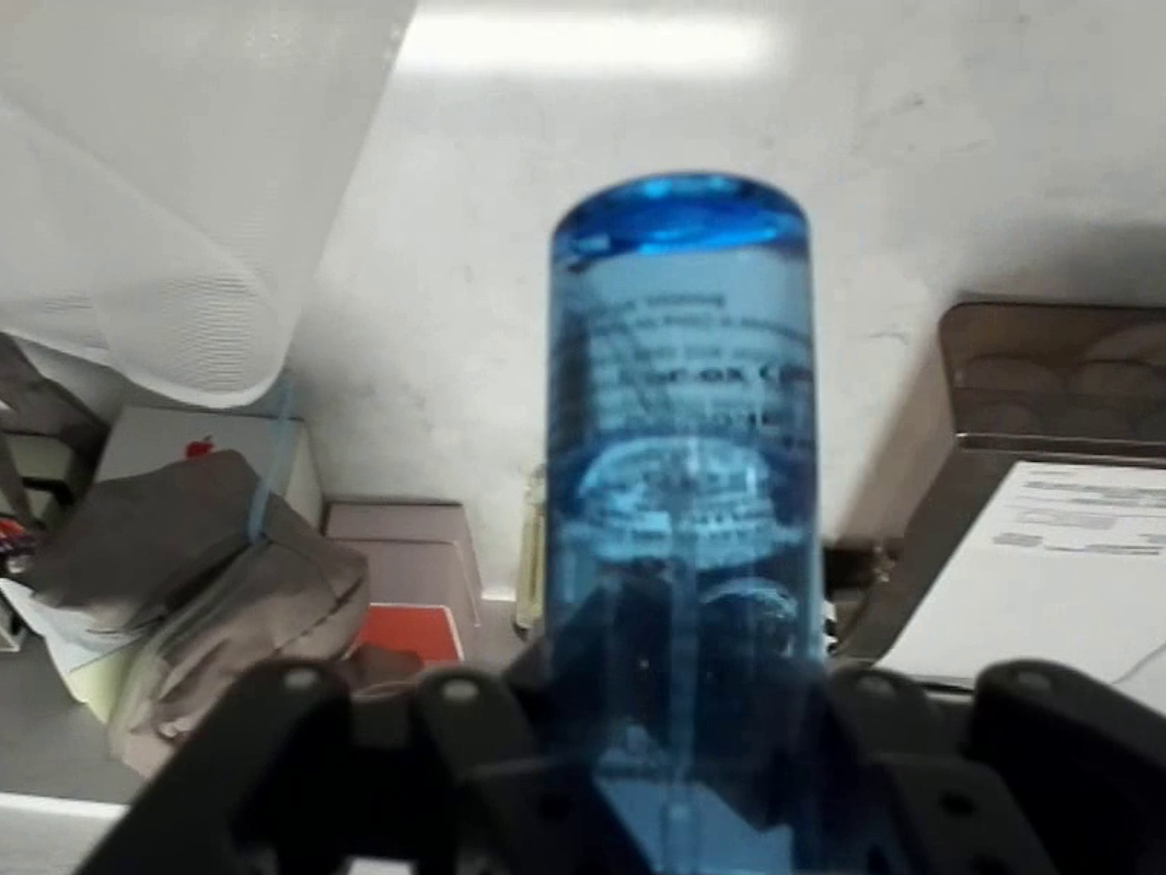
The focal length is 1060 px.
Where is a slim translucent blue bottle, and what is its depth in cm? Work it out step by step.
Position in the image: (684, 559)
Edges: (548, 525), (817, 525)
Size in the image = 817 - 548 = 269 px
True size ≈ 3.3 cm
Distance = focal length * true size / size in the image = 1060 * 3.3 / 269 = 13.0 cm
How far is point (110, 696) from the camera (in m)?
0.485
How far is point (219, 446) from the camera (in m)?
0.506
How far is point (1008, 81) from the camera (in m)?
0.330
